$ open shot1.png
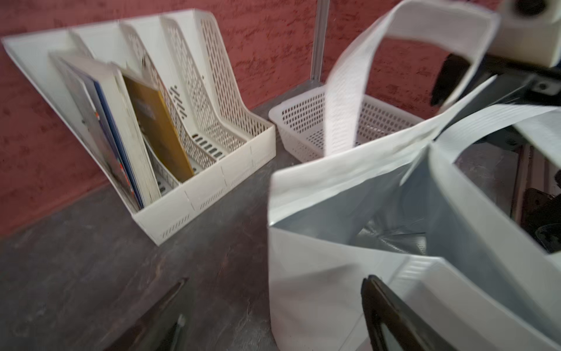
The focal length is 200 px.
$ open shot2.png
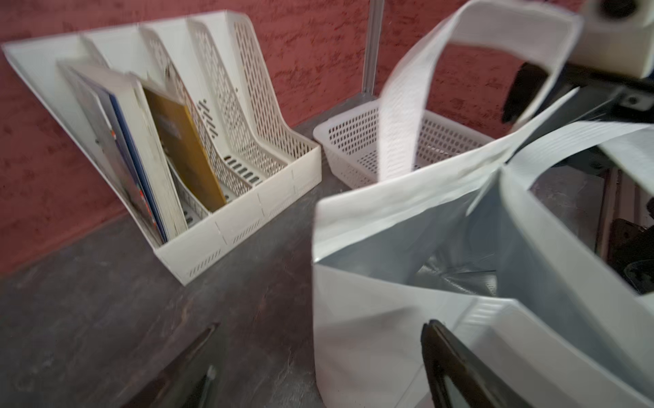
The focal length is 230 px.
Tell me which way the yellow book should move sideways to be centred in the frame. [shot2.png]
right
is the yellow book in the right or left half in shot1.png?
left
